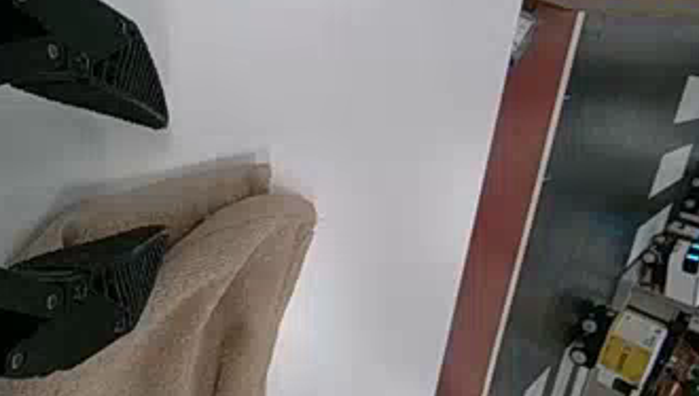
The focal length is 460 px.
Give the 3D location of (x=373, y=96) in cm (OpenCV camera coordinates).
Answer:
(1.7, -7.5, 33.8)

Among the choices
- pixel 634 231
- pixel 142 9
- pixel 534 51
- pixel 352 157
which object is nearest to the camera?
pixel 142 9

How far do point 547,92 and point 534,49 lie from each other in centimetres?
36.3

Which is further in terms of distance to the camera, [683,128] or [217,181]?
[683,128]

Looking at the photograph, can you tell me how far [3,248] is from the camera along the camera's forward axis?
0.718 ft

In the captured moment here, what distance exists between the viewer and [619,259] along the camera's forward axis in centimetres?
552.8

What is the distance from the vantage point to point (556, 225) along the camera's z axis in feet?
11.395

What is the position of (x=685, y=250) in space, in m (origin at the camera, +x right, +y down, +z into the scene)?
(4.438, 0.695, 6.303)

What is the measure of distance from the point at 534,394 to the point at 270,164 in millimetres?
4994

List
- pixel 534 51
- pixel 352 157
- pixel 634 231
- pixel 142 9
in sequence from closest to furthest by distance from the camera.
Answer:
pixel 142 9
pixel 352 157
pixel 534 51
pixel 634 231

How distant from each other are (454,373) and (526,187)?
1.255m

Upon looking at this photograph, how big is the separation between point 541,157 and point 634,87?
170.4 cm

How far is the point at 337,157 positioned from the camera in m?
0.337

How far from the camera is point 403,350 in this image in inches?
18.89

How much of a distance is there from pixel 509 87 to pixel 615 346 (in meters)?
3.665

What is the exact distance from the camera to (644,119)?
4.436m

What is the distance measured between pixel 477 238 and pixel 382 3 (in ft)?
7.887

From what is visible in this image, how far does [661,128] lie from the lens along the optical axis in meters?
5.097

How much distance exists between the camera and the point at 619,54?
3.360 m

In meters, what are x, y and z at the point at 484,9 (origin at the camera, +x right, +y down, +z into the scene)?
(0.113, -0.160, 0.386)

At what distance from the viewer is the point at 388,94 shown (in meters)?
0.346

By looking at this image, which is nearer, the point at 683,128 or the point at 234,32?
the point at 234,32

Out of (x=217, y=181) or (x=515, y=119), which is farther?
(x=515, y=119)
